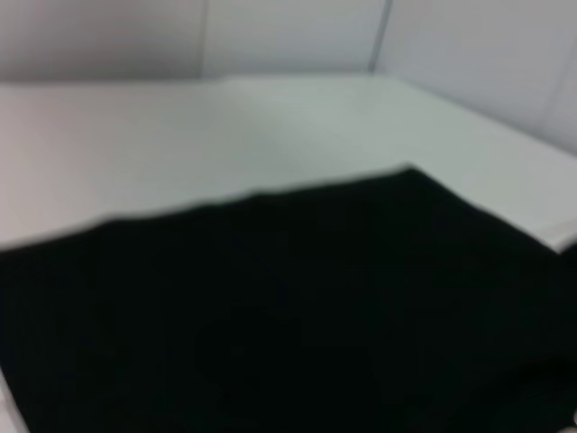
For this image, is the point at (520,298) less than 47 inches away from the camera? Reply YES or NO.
YES
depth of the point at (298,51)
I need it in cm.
100.9 centimetres
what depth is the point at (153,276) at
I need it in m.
0.427 metres
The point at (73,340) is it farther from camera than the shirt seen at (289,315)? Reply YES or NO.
NO
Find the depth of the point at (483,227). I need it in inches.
23.5 inches
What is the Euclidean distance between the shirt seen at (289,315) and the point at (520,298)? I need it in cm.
21.6 centimetres
